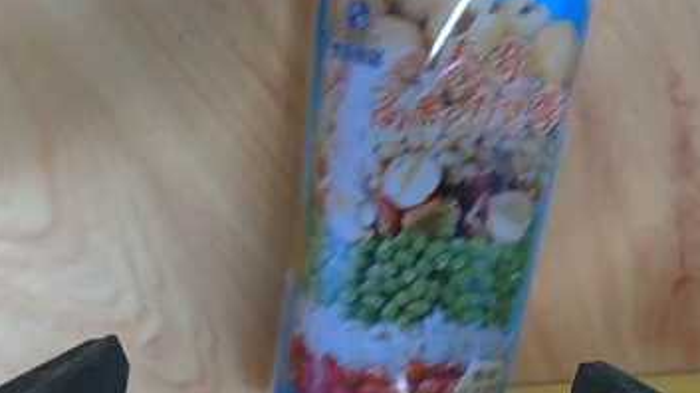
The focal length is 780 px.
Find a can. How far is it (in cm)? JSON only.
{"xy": [453, 4], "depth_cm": 15.6}
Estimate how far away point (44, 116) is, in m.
0.18
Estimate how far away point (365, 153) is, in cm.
16.8
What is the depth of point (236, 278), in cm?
22.5
